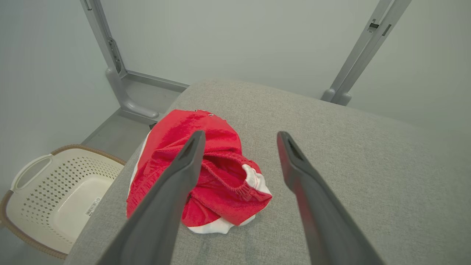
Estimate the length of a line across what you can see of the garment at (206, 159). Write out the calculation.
Physical span ~ 14.5 cm
Edge pixels: (192, 231), (216, 115)
Span in pixels = sqrt((216 - 192)**2 + (231 - 115)**2) = 118 px
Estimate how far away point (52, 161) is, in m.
0.509
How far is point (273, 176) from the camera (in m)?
0.286
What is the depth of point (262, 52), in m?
0.687
